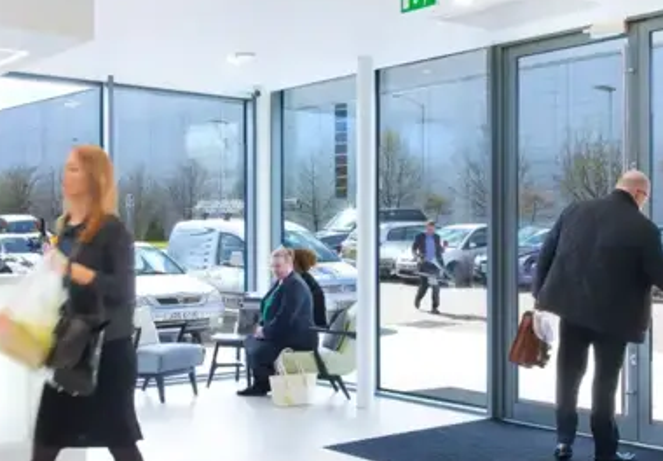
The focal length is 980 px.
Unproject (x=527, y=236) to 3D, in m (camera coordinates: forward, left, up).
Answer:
(6.97, -1.39, -0.04)

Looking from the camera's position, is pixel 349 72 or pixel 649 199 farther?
pixel 349 72

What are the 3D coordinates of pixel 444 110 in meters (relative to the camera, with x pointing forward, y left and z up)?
(7.63, -0.87, 0.92)

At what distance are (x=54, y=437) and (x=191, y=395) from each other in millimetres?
4539

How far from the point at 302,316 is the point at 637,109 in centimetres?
302

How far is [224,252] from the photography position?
9.41 m

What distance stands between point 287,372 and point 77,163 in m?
4.36

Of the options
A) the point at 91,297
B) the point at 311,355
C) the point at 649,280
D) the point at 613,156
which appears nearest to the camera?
the point at 91,297

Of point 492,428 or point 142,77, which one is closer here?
point 492,428

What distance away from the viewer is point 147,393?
805 cm

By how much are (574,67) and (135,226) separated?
164 inches

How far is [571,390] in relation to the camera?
565cm

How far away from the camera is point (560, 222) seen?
18.7 feet

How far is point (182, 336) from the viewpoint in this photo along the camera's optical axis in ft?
27.8

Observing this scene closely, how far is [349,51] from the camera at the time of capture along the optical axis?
7.34 m

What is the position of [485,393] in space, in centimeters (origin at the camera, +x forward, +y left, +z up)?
(727, -115, -122)

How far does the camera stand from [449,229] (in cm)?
763

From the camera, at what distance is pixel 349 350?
8.01 metres

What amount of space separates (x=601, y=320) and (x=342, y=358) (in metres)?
3.00

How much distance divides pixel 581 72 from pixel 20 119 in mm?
4479

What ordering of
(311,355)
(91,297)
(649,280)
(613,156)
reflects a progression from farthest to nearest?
(311,355) → (613,156) → (649,280) → (91,297)

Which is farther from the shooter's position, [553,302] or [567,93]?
[567,93]

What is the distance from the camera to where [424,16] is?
6219mm
